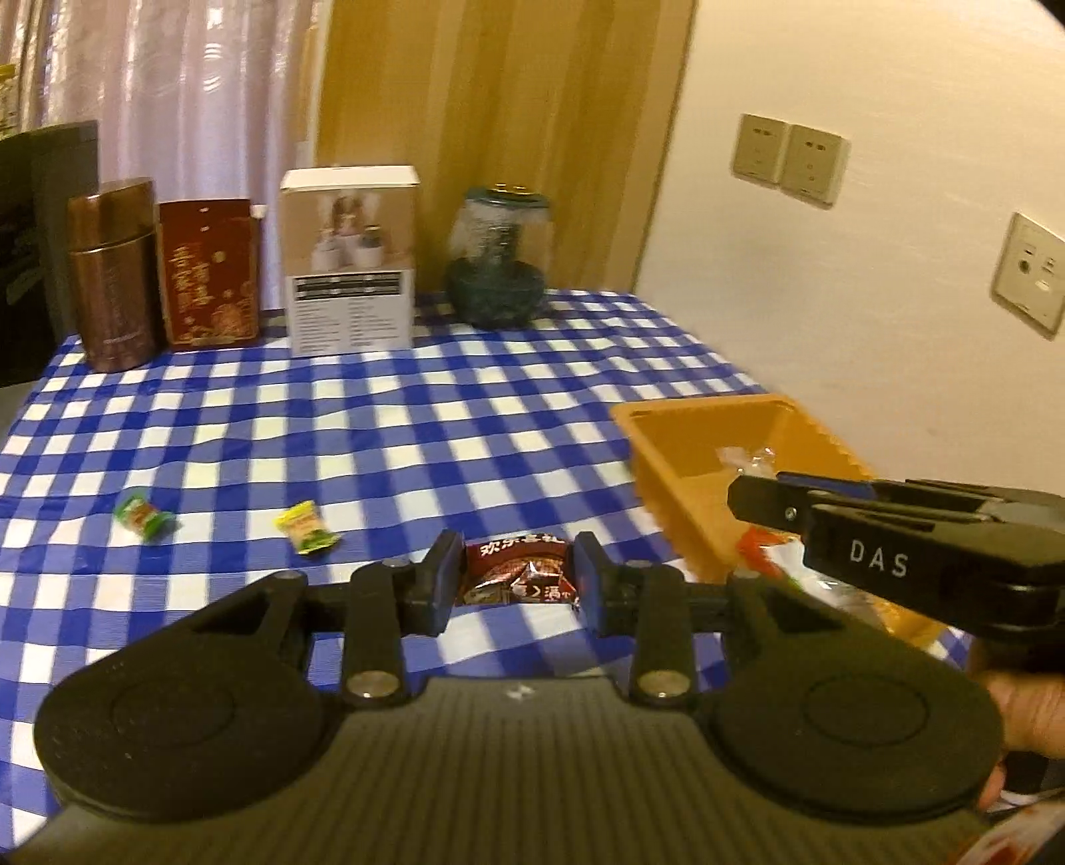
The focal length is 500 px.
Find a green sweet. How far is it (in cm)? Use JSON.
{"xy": [140, 516], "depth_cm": 26.2}
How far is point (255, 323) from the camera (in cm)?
47.9
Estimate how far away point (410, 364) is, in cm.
50.3
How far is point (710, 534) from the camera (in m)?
0.267
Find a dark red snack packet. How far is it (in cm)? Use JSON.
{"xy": [520, 577], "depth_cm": 14.1}
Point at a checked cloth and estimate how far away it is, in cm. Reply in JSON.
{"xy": [400, 425], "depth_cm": 42.0}
